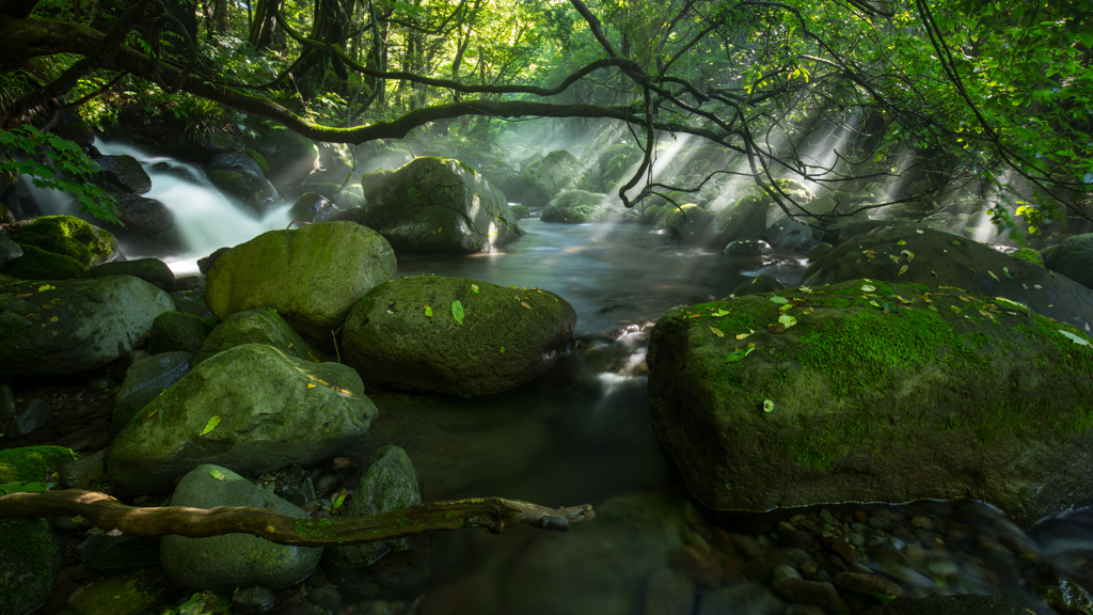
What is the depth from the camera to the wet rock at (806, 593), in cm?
239.8
